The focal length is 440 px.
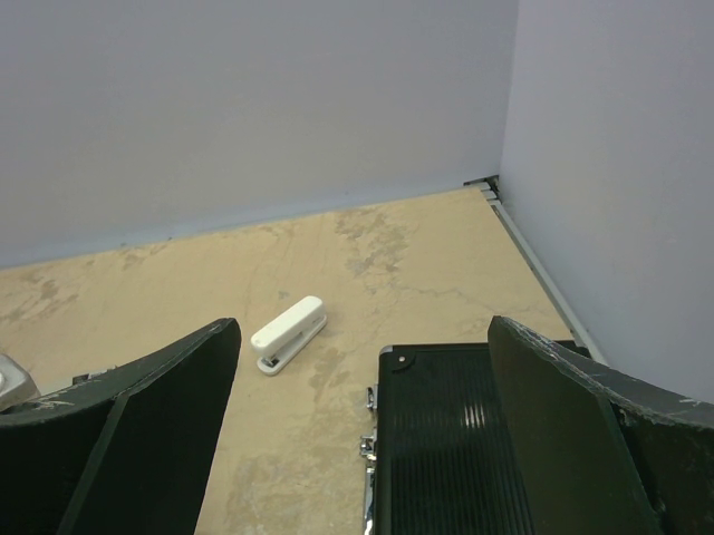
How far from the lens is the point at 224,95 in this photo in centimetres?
62.3

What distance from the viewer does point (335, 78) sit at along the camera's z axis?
24.86 inches

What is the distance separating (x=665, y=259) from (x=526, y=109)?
0.325 m

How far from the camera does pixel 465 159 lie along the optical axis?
0.751m

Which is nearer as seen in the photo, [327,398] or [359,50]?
[327,398]

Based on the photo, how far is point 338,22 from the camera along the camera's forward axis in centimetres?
58.3

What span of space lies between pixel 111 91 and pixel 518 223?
64.1 cm

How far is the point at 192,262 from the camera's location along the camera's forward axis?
0.682 metres

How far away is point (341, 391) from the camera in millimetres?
485

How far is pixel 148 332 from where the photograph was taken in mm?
581

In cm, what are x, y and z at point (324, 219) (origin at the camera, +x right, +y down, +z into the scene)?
(-6.9, -9.2, 72.7)

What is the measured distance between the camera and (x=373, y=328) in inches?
21.51

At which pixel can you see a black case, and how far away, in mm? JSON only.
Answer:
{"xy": [457, 446], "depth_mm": 362}

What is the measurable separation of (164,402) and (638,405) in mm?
93

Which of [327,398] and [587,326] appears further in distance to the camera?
[587,326]

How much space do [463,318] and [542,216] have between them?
21.8 centimetres

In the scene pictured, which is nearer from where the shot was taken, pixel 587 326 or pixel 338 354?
pixel 338 354

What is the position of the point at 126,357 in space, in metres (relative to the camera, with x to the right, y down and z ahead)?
(-0.304, 0.105, 0.553)
